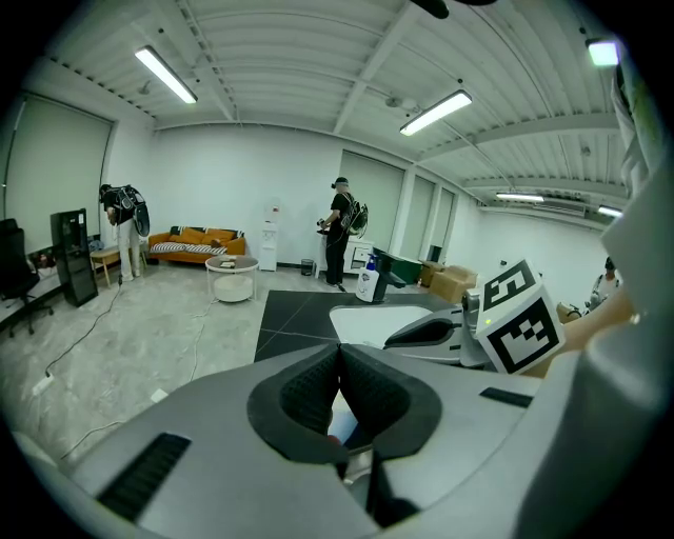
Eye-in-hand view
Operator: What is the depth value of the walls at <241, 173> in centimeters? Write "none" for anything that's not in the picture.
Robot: 249 centimeters.
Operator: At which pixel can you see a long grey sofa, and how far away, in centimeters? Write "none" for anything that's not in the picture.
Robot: none
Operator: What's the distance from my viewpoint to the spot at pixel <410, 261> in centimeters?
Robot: 333 centimeters.
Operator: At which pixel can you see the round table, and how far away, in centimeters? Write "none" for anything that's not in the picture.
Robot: <231, 279>, 170 centimeters
